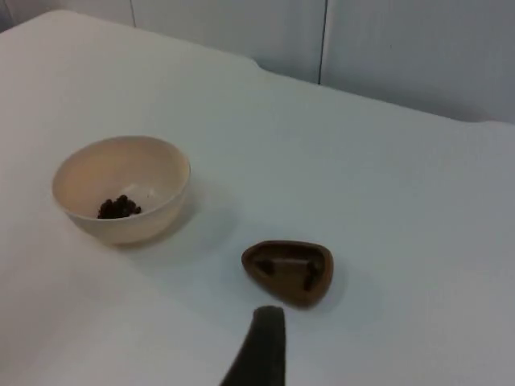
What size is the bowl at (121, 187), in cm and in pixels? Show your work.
Physical size ≈ 14.2 cm
Edges: (51, 190), (188, 190)
Size in pixels = 188 - 51 = 137 px
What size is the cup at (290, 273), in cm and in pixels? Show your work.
Physical size ≈ 9.0 cm
Edges: (245, 269), (332, 278)
Size in pixels = √((332 - 245)² + (278 - 269)²) = 87 px
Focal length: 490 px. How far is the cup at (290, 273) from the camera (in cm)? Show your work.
Distance = focal length × physical size / size in pixels = 490 × 9.0 / 87 = 50.7 cm
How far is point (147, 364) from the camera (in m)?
0.445
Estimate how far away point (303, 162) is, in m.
0.659
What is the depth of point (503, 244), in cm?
54.7
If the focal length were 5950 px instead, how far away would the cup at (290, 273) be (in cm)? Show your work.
Distance = focal length × physical size / size in pixels = 5950 × 9.0 / 87 = 615.5 cm
